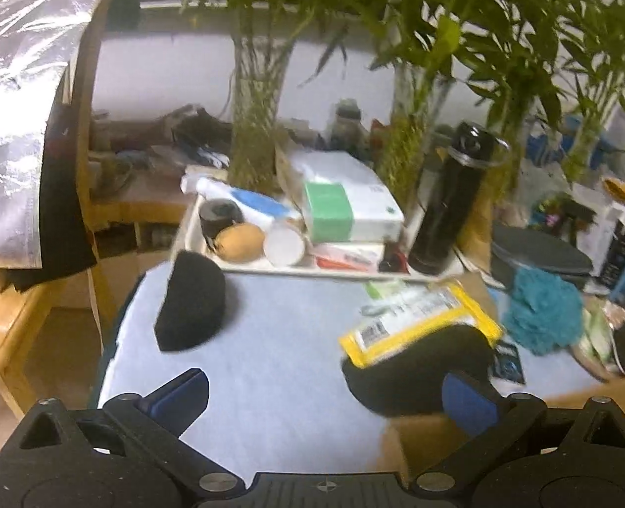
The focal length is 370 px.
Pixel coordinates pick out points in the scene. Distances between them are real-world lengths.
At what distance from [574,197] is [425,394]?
0.656m

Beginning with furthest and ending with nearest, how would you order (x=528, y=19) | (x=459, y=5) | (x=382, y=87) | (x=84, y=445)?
(x=382, y=87), (x=528, y=19), (x=459, y=5), (x=84, y=445)

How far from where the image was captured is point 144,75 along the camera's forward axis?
0.941 m

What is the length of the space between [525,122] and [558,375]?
48.4 cm

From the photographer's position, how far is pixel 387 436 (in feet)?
0.499

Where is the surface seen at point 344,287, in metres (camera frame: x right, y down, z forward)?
(0.043, 0.045, 0.491)

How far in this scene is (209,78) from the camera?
0.983m

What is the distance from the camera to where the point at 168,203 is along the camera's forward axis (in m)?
0.780

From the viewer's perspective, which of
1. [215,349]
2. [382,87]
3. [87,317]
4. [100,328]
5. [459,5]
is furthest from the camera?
[382,87]

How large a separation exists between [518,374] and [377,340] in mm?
196

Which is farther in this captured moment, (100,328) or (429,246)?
(100,328)

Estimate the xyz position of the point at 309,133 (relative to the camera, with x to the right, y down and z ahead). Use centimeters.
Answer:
(-1.0, -33.6, 98.8)

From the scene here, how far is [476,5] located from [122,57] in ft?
3.184

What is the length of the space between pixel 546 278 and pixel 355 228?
288mm

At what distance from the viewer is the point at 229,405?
31.8 centimetres

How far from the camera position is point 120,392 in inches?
12.12

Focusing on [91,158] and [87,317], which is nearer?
[91,158]

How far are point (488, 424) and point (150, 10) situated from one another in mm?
1144

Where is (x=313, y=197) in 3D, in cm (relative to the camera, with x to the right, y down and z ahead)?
(0.1, -7.9, 51.3)

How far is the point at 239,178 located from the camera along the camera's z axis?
59.9 cm

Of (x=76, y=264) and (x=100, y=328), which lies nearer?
(x=76, y=264)

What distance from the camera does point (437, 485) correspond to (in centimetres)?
5.4

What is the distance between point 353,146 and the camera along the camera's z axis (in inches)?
36.61
